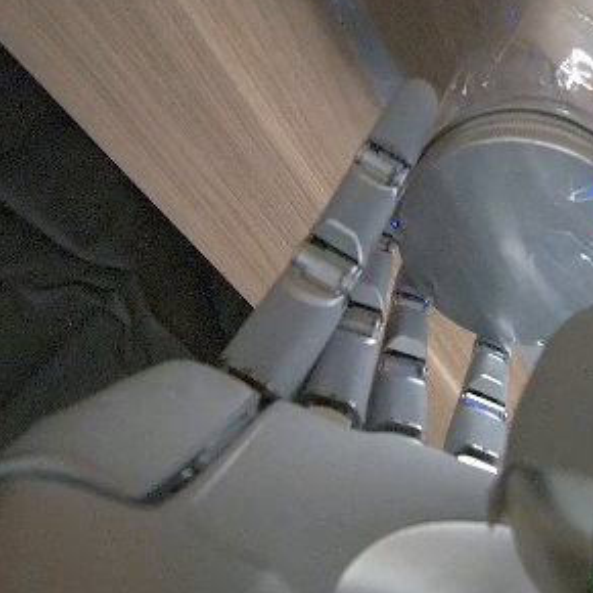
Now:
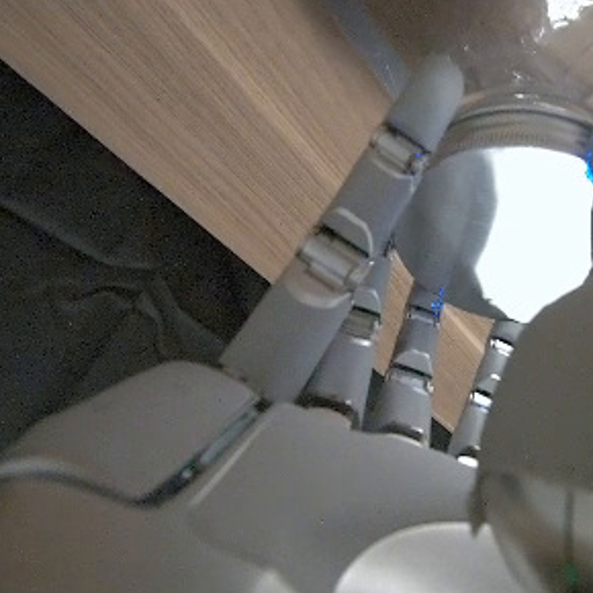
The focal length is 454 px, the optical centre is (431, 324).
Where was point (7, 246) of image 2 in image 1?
out of view
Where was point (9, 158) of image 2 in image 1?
out of view
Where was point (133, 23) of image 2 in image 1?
[147, 20]
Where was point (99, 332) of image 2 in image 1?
[61, 326]
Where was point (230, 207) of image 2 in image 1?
[219, 213]
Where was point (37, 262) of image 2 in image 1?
[5, 246]
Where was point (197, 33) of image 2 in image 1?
[210, 38]
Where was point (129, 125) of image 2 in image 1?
[127, 119]
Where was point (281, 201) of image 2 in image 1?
[272, 213]
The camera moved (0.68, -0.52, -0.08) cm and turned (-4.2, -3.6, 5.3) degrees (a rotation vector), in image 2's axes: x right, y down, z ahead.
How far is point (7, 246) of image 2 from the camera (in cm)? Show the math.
Same point in image 1: out of view, so can't triangulate
Estimated depth ≈ 32.0 cm
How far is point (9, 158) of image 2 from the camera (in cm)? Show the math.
Same point in image 1: out of view, so can't triangulate
Estimated depth ≈ 31.3 cm
